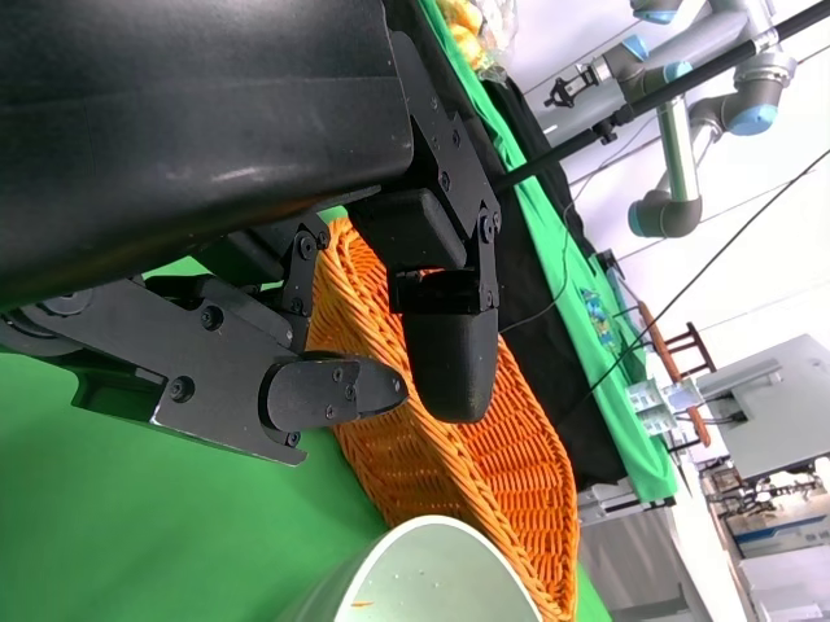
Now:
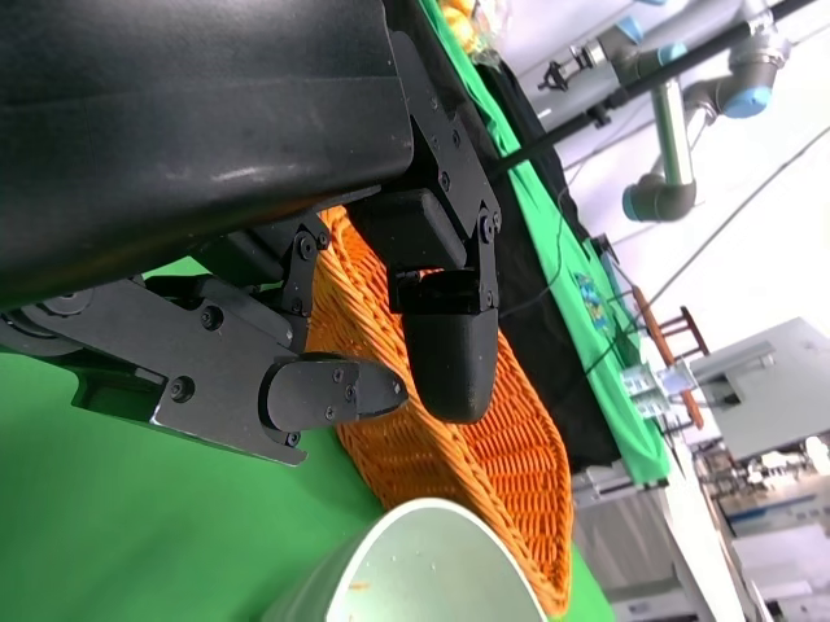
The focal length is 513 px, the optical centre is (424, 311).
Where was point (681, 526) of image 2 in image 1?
[688, 545]
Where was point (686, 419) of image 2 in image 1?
[693, 436]
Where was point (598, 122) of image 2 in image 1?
[604, 138]
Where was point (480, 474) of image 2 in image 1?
[485, 491]
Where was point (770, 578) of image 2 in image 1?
[780, 601]
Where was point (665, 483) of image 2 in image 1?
[672, 502]
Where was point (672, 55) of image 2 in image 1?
[677, 72]
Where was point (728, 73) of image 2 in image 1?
[733, 90]
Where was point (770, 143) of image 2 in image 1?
[776, 160]
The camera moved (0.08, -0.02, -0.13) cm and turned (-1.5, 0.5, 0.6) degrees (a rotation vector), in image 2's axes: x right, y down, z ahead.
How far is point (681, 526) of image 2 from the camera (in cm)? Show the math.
Match in image 1: (688, 545)
Lens distortion: small
With the camera's turn undone = (688, 545) rotated by (1.5, -0.5, -0.6) degrees = (682, 525)
Shift in x = 682 - 681 = 1 px, too small to triangulate
Estimated depth ≈ 110.9 cm
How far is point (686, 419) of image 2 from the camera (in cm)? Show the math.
Match in image 1: (693, 436)
Lens distortion: small
With the camera's turn undone = (693, 436) rotated by (1.5, -0.5, -0.6) degrees = (687, 419)
Shift in x = 687 - 686 = 1 px, too small to triangulate
Estimated depth ≈ 108.9 cm
